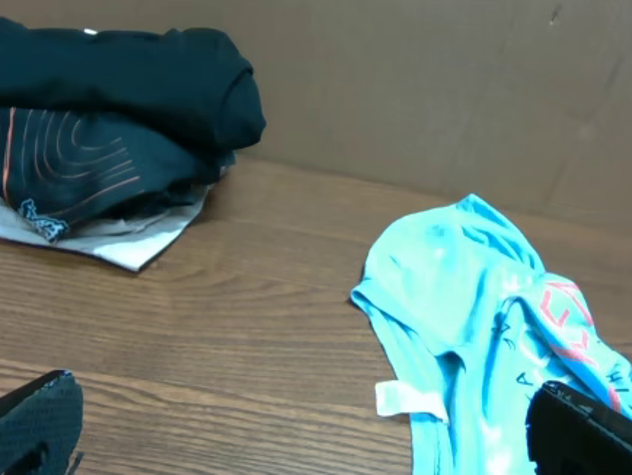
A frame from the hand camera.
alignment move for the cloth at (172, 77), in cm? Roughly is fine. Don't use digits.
Eleven centimetres to the left and two centimetres up
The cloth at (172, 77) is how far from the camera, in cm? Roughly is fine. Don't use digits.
Thirty-nine centimetres
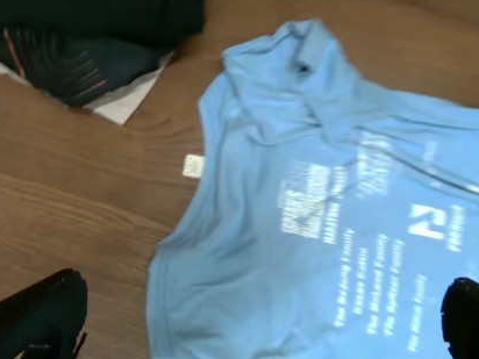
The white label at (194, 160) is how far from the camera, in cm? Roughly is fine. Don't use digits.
Forty-six centimetres
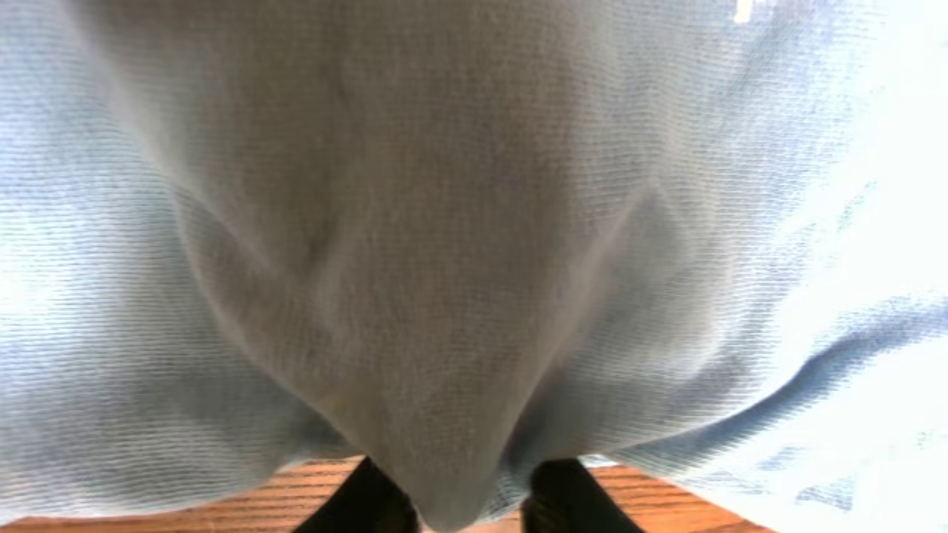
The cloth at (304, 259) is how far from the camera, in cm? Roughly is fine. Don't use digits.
Eight centimetres
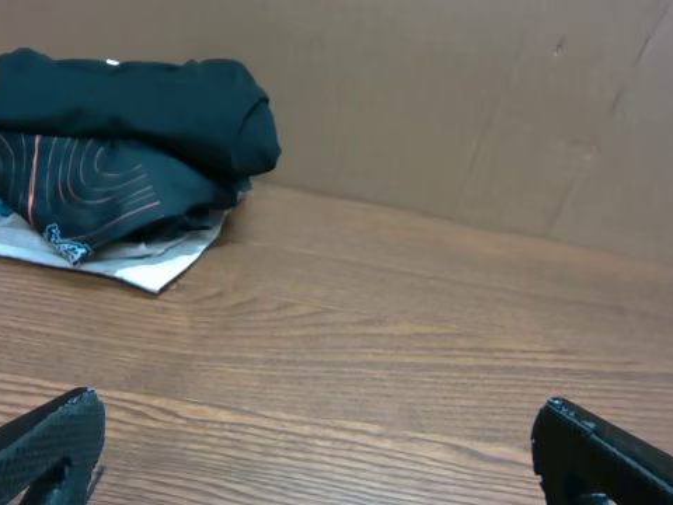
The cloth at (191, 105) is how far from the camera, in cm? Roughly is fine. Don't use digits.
Thirty-nine centimetres
